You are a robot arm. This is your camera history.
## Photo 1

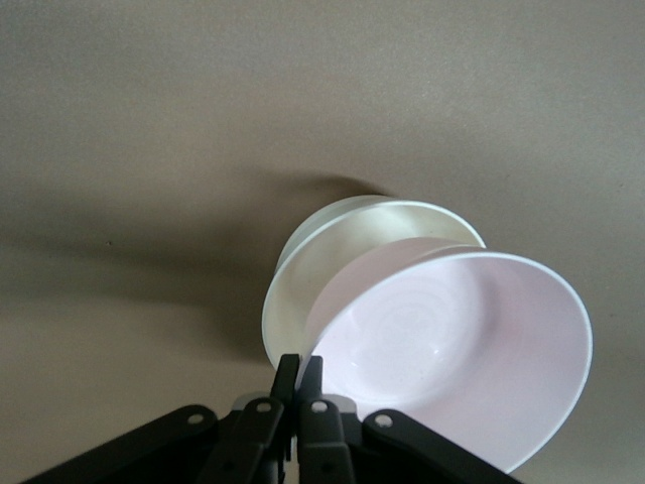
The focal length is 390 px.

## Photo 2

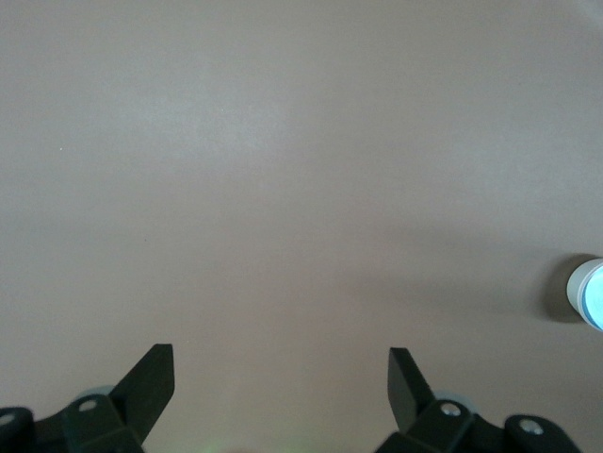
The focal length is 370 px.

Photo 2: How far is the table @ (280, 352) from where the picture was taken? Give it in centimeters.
About 64.6 cm.

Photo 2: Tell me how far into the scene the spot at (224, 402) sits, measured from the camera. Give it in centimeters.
About 66.5 cm.

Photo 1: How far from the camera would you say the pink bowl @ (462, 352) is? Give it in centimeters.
About 18.5 cm.

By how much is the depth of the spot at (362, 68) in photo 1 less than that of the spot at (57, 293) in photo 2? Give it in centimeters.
47.1 cm.

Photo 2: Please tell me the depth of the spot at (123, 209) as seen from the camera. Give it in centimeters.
About 62.6 cm.

